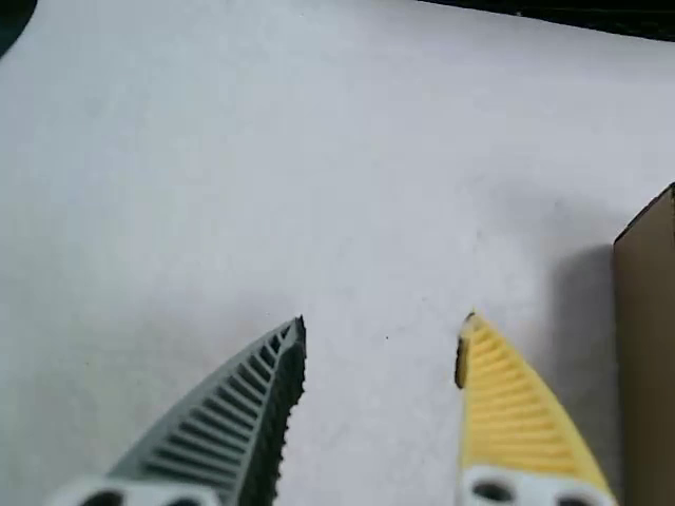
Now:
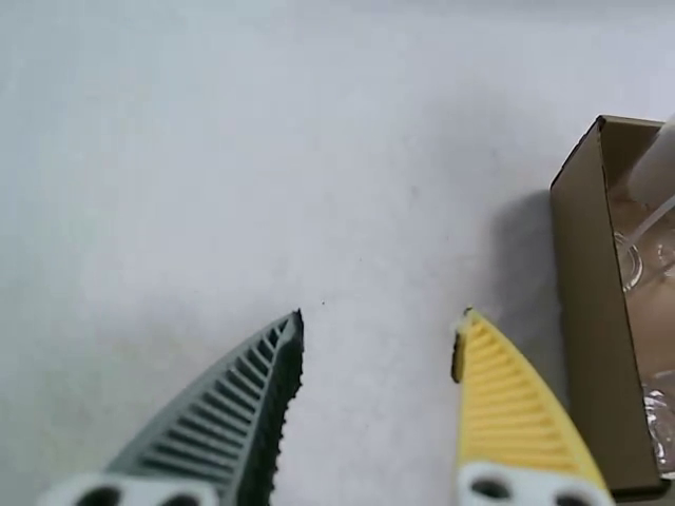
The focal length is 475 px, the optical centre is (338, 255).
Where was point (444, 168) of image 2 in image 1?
[507, 212]
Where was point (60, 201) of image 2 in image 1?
[144, 211]
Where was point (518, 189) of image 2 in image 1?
[580, 240]
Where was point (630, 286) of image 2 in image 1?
out of view
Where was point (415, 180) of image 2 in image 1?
[477, 222]
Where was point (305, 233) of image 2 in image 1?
[368, 264]
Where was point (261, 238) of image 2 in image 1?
[326, 265]
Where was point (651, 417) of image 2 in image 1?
out of view
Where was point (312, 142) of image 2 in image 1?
[380, 175]
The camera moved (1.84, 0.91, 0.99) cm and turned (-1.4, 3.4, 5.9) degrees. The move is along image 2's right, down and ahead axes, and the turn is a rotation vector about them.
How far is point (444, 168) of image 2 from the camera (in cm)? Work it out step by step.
Match in image 1: (507, 212)
Lens distortion: small
With the camera's turn undone = (507, 212) rotated by (1.4, -3.4, -5.9) degrees = (471, 186)
Shift in x = 471 - 444 = 27 px
Pixels from centre = 471 - 338 = 133 px
Depth = (focal length * move right - pixels from centre * move ahead) / shift = (475 * 1.84 - 133 * 0.99) / 27 = (874 - 131.67) / 27 = 742.33 / 27 = 27.5 cm
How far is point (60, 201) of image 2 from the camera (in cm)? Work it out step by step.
Match in image 1: (144, 211)
Lens distortion: small
With the camera's turn undone = (144, 211) rotated by (1.4, -3.4, -5.9) degrees = (106, 220)
Shift in x = 106 - 60 = 46 px
Pixels from centre = 106 - 338 = -232 px
Depth = (focal length * move right - pixels from centre * move ahead) / shift = (475 * 1.84 - (-232) * 0.99) / 46 = (874 - (-229.68)) / 46 = 1103.68 / 46 = 24.0 cm
